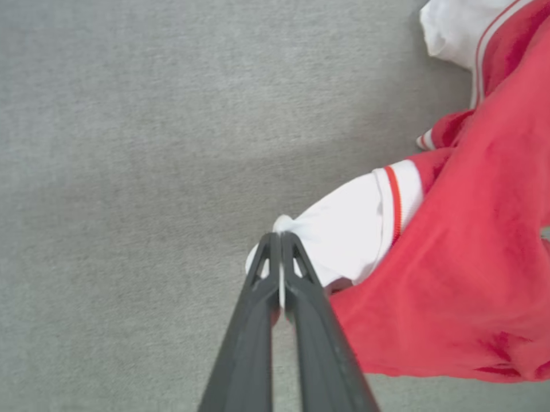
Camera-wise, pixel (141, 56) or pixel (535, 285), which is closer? pixel (535, 285)
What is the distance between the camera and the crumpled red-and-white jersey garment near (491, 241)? 12.2 centimetres
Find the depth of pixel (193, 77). 18.8 centimetres
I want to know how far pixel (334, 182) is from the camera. 19.1 centimetres
